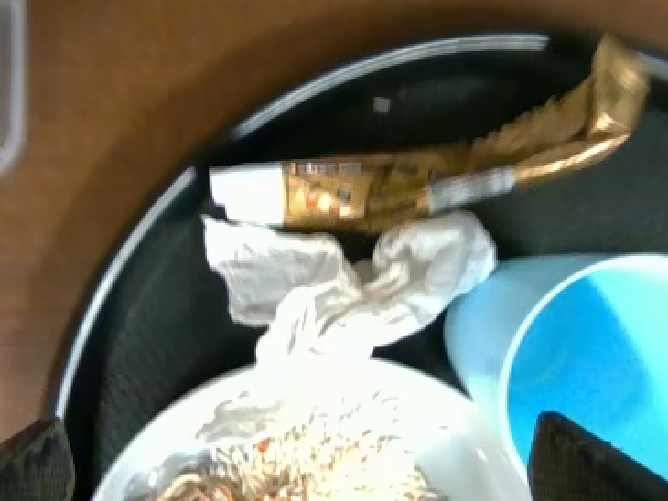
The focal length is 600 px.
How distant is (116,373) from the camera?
9.15 inches

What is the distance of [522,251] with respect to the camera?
0.820ft

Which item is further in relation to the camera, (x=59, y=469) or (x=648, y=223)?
(x=648, y=223)

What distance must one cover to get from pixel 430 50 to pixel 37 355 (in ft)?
0.633

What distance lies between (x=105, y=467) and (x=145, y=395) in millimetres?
33

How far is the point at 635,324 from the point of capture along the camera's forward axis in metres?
0.211

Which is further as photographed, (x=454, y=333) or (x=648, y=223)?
(x=648, y=223)

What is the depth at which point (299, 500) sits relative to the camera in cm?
23.3

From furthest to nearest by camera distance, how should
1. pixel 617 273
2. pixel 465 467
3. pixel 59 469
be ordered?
pixel 465 467 → pixel 617 273 → pixel 59 469

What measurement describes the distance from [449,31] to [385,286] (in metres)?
0.098

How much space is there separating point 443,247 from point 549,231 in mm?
68

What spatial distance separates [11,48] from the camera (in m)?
0.220

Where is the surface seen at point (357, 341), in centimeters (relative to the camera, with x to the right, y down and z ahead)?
(0.8, 3.2, 21.1)

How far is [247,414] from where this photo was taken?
0.227 meters

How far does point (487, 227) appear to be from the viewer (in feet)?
0.809

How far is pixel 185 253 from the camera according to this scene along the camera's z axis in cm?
23.2

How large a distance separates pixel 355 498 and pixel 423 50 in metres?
0.175

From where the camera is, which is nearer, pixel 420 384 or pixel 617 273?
pixel 617 273

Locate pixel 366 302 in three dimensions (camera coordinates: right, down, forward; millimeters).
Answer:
(11, 18, 207)

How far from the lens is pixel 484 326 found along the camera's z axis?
192mm

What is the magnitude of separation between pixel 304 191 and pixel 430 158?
4.7 centimetres

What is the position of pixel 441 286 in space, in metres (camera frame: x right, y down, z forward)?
(0.037, 0.012, 0.205)

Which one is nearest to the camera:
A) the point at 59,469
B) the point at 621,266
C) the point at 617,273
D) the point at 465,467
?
the point at 59,469
